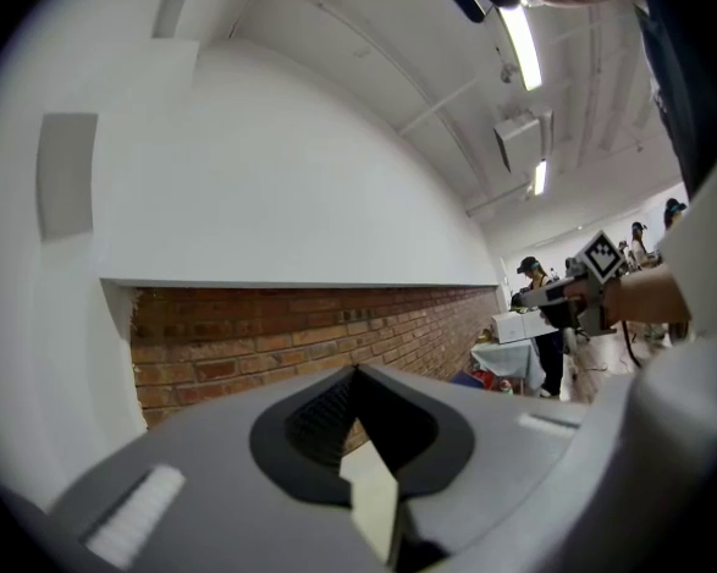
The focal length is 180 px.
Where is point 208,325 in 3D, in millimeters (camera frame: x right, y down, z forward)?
(-422, 116, 424)

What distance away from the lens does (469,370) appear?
1.65 meters

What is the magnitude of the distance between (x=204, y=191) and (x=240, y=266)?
0.23m

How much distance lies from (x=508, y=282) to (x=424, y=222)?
14.221 ft

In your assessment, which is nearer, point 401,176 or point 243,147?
point 243,147

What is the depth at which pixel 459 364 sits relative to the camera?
148.8 centimetres

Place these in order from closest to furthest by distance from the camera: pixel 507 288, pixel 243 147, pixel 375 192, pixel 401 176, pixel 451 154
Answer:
pixel 243 147, pixel 375 192, pixel 401 176, pixel 451 154, pixel 507 288

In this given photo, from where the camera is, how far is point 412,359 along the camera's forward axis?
1016 millimetres

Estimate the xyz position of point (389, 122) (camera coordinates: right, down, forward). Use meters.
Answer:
(0.329, -1.662, 1.462)

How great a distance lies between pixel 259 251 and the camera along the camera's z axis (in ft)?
1.42

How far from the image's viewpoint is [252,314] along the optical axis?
0.52 m

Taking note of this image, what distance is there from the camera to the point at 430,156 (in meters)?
2.03

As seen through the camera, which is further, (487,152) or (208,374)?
(487,152)

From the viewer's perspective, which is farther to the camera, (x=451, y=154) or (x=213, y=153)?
(x=451, y=154)

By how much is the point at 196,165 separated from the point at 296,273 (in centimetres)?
42.4

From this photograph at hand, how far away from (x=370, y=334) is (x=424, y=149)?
233.8 centimetres

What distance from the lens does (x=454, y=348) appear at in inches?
58.16

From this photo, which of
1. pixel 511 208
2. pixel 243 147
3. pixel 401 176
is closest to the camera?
pixel 243 147

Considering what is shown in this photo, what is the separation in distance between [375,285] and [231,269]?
0.53 m

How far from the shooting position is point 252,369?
0.48 metres

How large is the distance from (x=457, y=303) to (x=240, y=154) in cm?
201.5

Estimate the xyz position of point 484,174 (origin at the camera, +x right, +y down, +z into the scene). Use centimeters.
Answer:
(224.1, -194.7, 255.0)

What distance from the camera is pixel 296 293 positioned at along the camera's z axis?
25.26 inches
